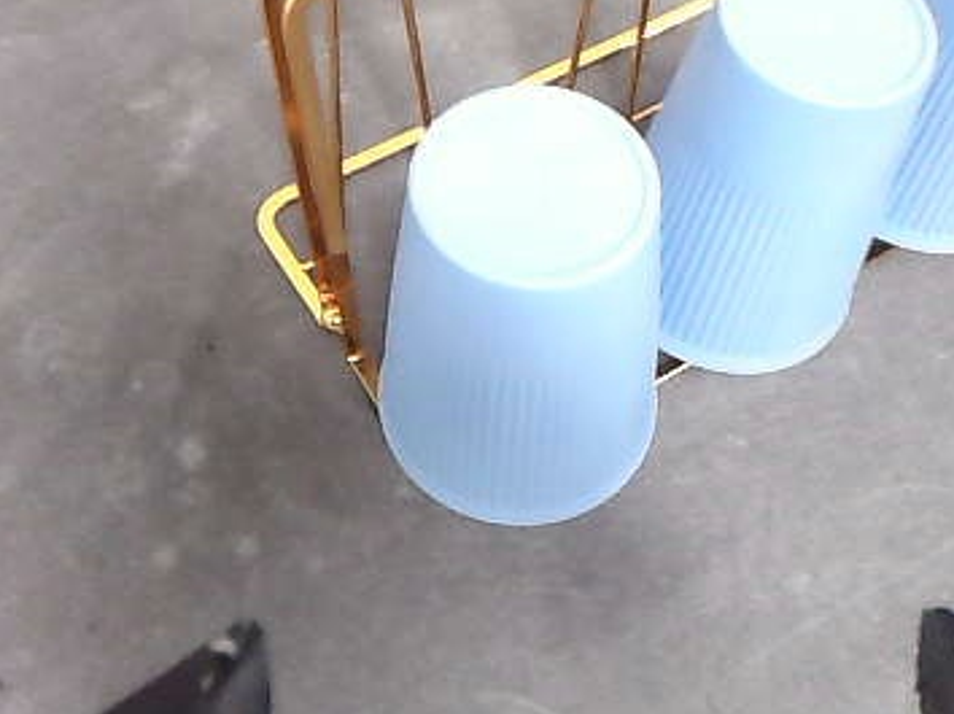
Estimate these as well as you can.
To close up the packing gap between the gripper and the cupholder, which direction should the cupholder be pushed, as seen from the camera, right or left?
Right.
In the camera view, does sliding the cups toward the cupholder mean moving it right or left?
Left.
